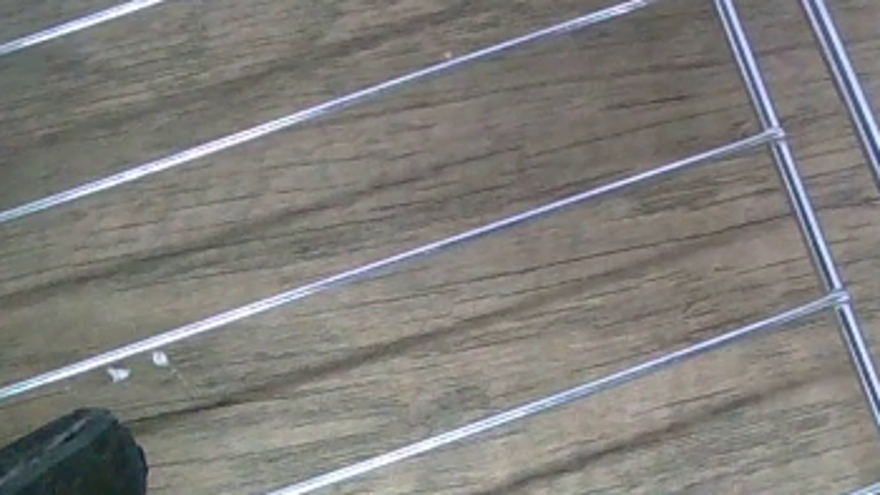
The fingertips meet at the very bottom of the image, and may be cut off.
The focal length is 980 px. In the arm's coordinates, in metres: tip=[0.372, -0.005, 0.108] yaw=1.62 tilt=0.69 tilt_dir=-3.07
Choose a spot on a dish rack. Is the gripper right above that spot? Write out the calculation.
Dish rack: at (773, 146)
Going straight down, the gripper lands at: (609, 425)
Gap right in the image ~ 0.029 m
Gap up in the image ~ 0.048 m
Image right, in the arm's axes = (cos(yaw), sin(yaw)) = (cos(1.62), sin(1.62)) = (-0.049, 0.999)
Image up, in the arm's axes = (-sin(yaw), cos(yaw)) = (-0.999, -0.049)
Move = gap right * image right + gap up * image up = 0.029 * (-0.049, 0.999) + 0.048 * (-0.999, -0.049) = (-0.049, 0.027) m
New position = tip + move = (0.372, -0.005) + (-0.049, 0.027) = (0.323, 0.022) m
Length of the move = sqrt((-0.049)**2 + 0.027**2) = 0.056 m
Lined up (within 0.02 m)? 0.056 >= 0.02, so no
